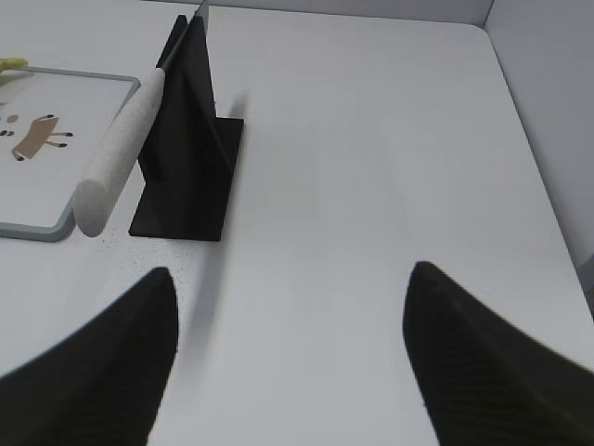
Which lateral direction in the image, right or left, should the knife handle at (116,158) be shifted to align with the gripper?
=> right
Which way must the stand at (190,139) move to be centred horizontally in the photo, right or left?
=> right
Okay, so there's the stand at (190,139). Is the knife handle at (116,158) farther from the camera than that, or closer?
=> closer
